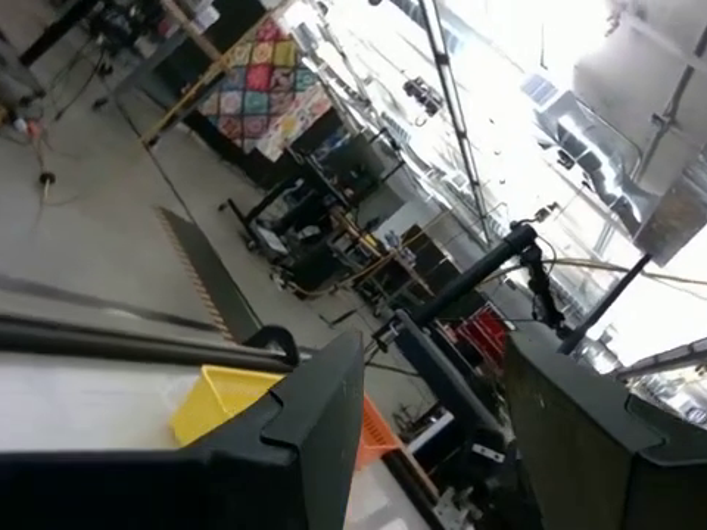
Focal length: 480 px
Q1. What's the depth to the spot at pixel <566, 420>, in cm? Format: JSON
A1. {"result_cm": 7.2}

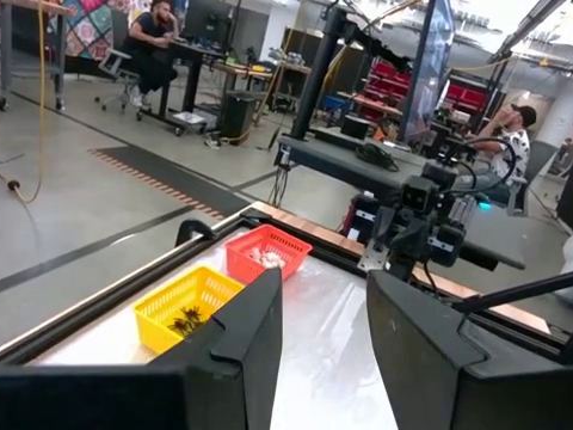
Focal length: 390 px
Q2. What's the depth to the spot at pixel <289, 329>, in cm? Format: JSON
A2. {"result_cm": 60.9}

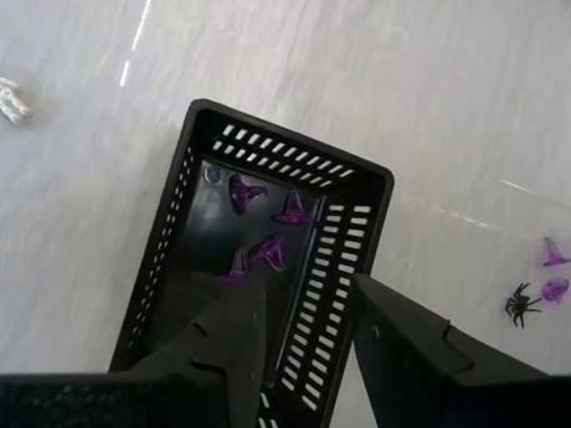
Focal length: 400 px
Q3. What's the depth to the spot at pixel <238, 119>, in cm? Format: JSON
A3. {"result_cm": 18.8}

